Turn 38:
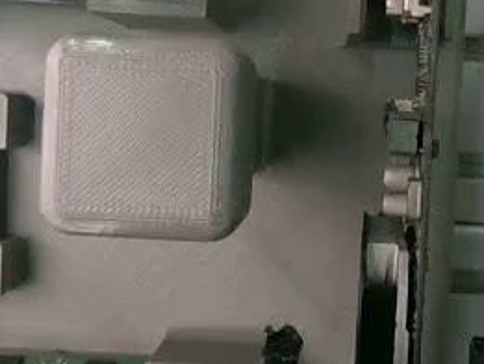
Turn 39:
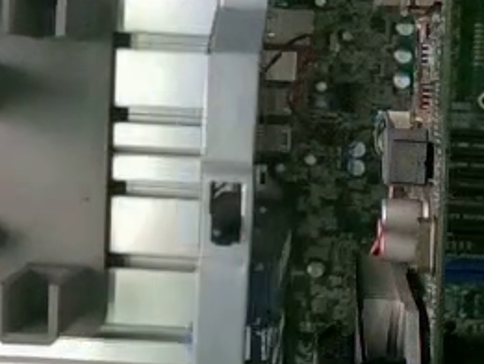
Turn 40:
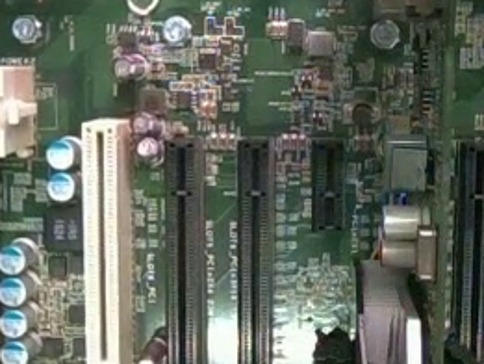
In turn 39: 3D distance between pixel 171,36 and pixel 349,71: 0.099 m.
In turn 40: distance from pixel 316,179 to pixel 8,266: 0.089 m.
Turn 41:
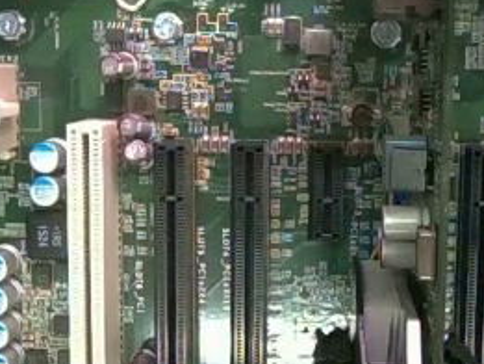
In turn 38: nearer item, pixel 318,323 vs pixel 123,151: Pixel 123,151.
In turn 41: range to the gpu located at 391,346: 0.129 m.
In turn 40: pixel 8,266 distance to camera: 0.216 m.
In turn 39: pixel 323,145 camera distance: 0.373 m.
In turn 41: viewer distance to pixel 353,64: 0.193 m.
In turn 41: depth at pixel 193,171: 0.202 m.
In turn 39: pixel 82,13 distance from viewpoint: 0.378 m.
